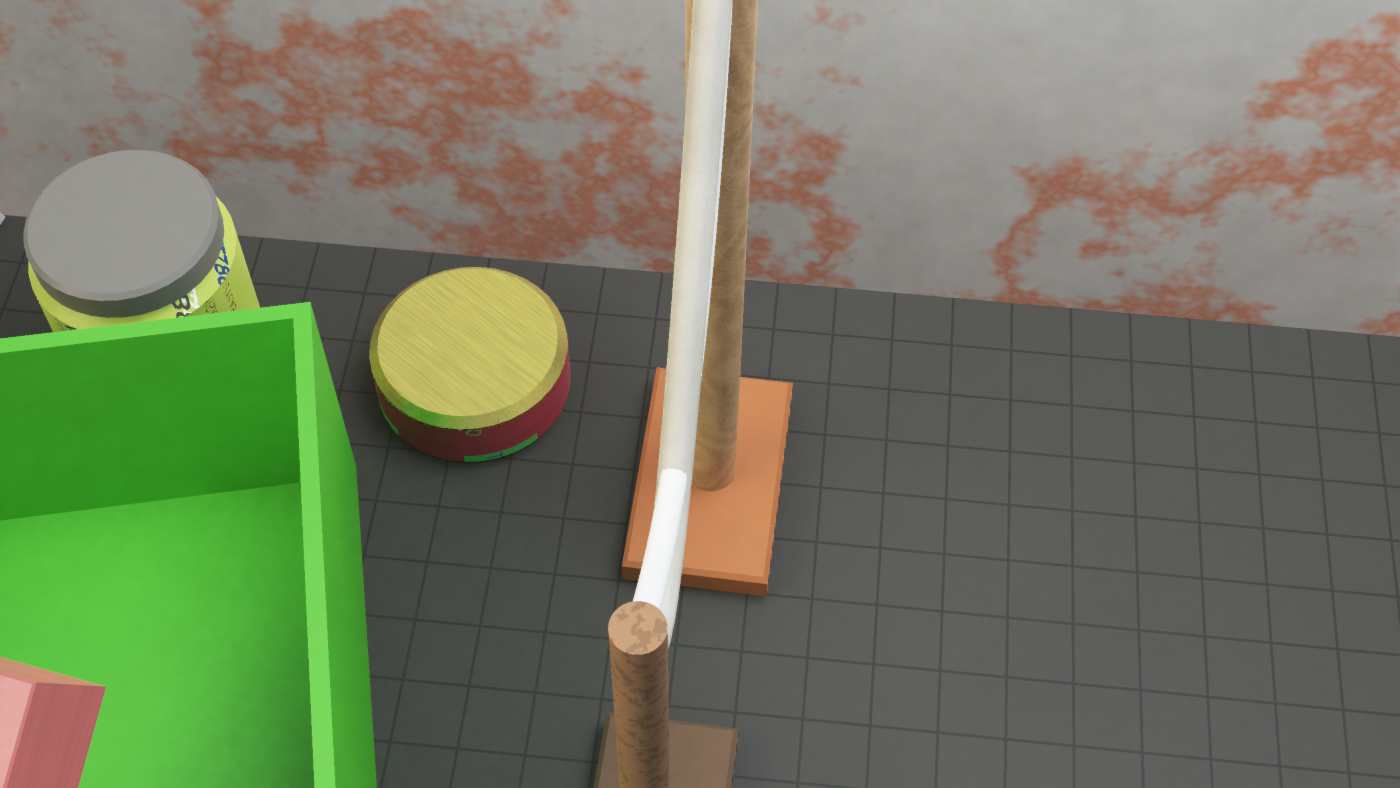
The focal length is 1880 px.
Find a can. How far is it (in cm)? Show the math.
Pixel: (471, 364)
Edges: (375, 384), (567, 345)
Span in the image = √((567 - 375)² + (384 - 345)²) = 196 px
True span ≈ 8.3 cm
Distance from the camera = focal length × true span / span in the image = 1880 × 8.3 / 196 = 79.6 cm
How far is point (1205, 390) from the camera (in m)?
0.837
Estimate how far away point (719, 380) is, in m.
0.719
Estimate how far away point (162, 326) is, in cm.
70.5
